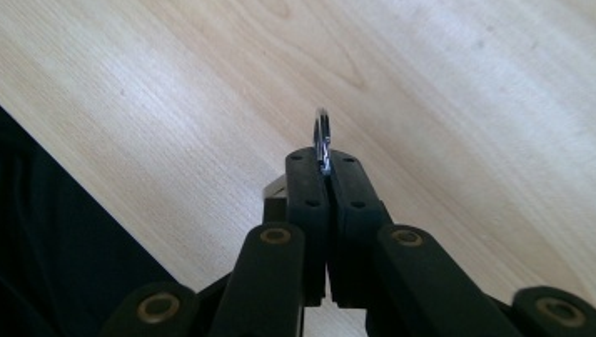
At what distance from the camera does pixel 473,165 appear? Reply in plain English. 0.165 metres.
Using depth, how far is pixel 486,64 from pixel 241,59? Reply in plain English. Around 0.111 metres, point to point.
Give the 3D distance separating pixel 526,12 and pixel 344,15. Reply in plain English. Somewhere around 0.078 metres.
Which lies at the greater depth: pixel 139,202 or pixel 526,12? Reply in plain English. Pixel 139,202 is further away.
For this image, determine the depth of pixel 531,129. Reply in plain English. The camera is 0.161 metres from pixel 531,129.
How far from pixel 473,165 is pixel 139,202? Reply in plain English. Estimated: 0.162 metres.
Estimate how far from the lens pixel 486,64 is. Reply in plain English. Somewhere near 0.161 metres.
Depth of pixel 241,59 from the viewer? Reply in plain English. Depth: 0.172 metres.
